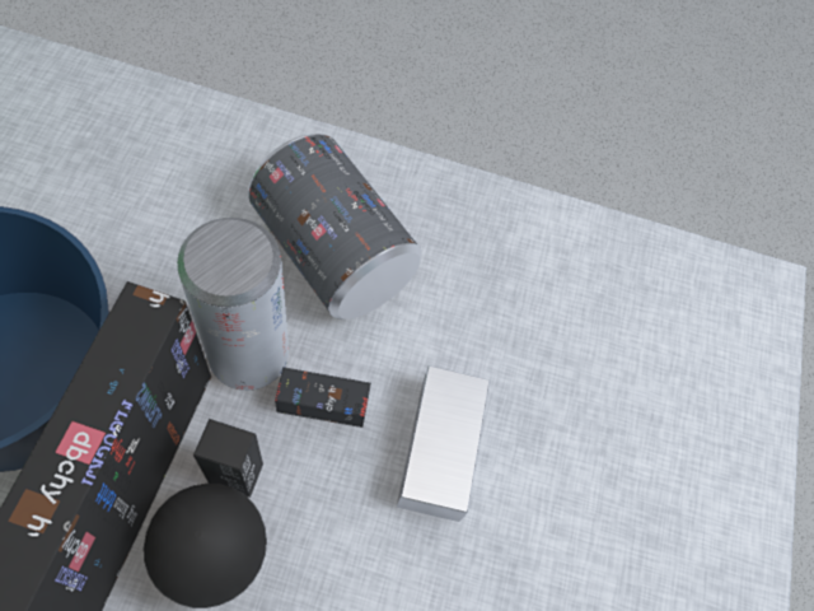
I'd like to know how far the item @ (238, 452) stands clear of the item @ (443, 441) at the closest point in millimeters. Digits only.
87

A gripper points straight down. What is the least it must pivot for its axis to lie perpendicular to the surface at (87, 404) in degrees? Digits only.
0

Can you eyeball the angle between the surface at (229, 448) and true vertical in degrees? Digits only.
90

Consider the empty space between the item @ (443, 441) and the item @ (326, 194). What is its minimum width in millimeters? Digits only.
61

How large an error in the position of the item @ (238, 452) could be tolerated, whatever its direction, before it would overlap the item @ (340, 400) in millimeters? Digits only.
34

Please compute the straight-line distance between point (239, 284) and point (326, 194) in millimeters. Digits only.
122

